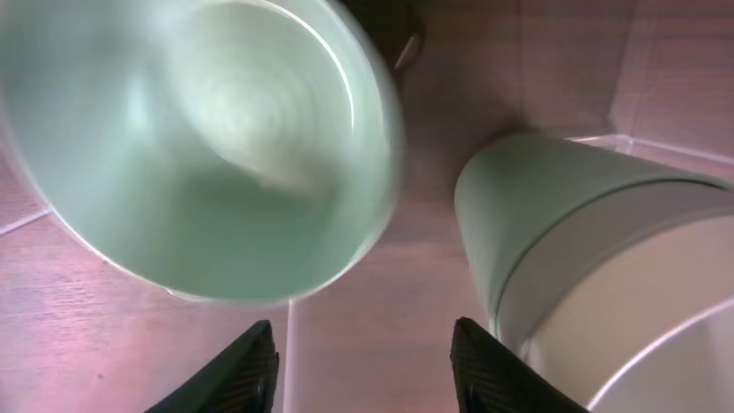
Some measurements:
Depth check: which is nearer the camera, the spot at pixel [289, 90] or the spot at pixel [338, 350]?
spot at pixel [289, 90]
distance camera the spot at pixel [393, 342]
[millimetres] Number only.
233
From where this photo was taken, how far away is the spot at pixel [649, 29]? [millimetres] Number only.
163
